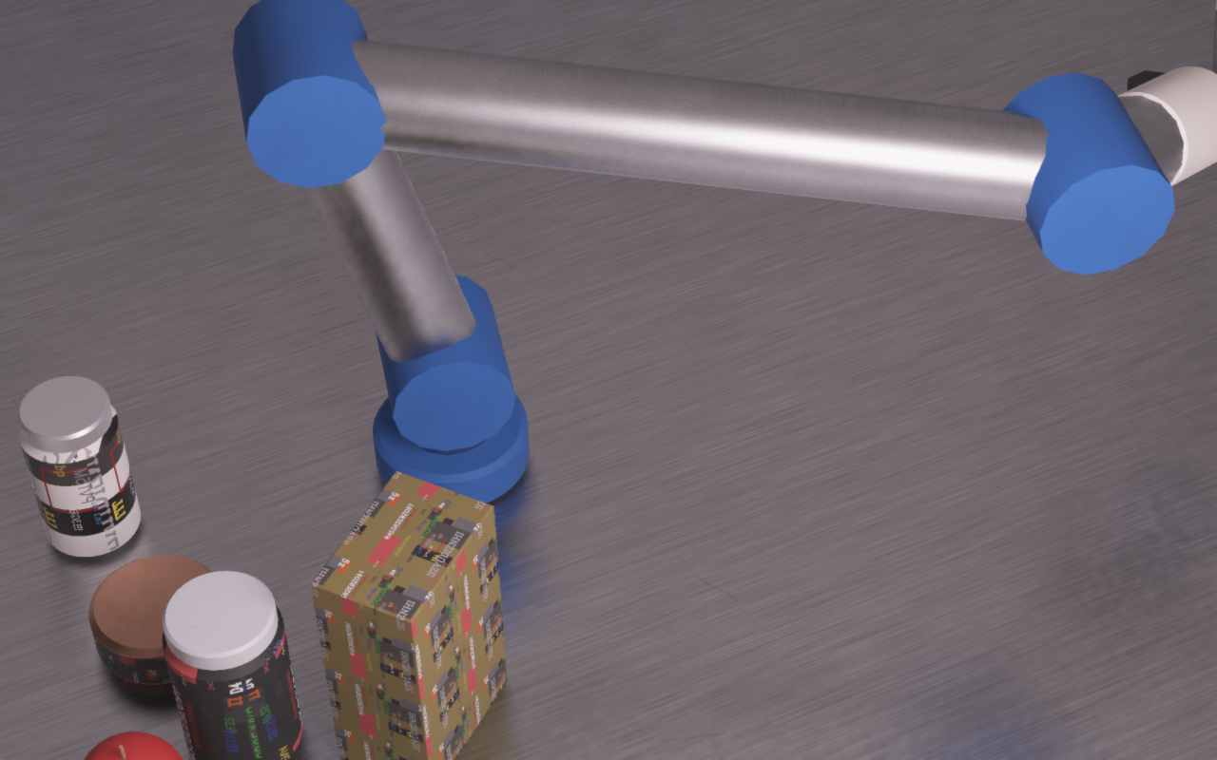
straight-line distance the box near (412,624) to the jar near (78,465) (cm): 31
gripper opening for the jar near (78,465) (cm): 6
max dimension of the jar near (78,465) (cm): 12
the box depth value (cm): 128
